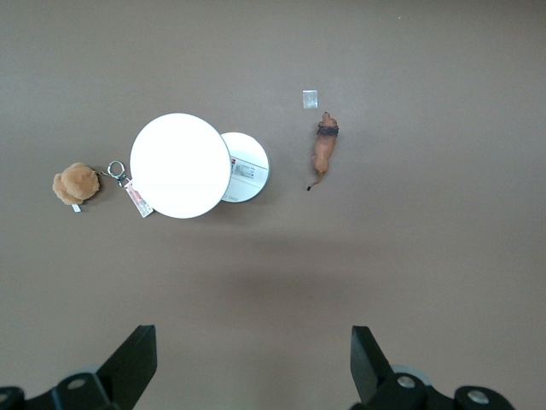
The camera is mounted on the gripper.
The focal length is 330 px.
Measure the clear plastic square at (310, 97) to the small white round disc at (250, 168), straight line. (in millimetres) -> about 158 mm
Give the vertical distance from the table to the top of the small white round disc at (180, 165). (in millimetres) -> about 224 mm
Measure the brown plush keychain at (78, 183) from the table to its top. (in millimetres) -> about 41 mm
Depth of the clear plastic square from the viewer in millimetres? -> about 564 mm
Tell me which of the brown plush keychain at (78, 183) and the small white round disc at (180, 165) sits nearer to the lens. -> the small white round disc
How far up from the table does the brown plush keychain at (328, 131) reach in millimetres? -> about 73 mm
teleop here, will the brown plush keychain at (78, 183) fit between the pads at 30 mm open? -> no
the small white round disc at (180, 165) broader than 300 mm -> no
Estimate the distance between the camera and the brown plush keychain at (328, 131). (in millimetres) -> about 503 mm
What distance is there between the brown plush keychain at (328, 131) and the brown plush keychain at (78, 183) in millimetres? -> about 435 mm
